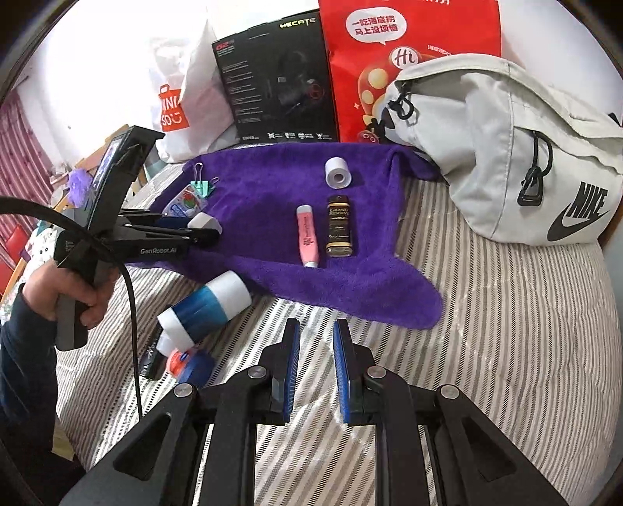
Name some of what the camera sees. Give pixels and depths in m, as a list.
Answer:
- striped bed (506, 331): 0.147 m

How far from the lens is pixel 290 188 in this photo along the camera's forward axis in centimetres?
29.2

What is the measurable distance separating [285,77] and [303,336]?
365 millimetres

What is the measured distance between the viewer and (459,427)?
0.152ft

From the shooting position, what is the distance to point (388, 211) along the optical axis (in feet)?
0.67

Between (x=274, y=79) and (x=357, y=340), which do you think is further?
(x=274, y=79)

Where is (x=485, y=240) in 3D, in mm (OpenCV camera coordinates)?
(178, -25, 205)

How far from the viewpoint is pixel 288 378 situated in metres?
0.07

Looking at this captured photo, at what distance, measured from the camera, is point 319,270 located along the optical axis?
0.548ft

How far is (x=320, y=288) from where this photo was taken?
172 mm

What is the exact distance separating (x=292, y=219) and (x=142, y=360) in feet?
0.70

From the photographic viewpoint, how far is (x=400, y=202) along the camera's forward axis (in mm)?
205

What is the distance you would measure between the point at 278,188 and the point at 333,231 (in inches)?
4.68

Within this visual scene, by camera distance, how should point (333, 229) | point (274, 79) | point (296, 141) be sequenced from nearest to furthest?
point (333, 229), point (274, 79), point (296, 141)

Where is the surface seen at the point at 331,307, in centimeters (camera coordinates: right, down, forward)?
(1.2, 3.3, 18.5)

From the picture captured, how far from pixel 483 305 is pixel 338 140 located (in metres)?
0.32

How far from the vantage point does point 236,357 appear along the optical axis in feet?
0.57

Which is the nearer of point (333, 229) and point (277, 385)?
point (277, 385)
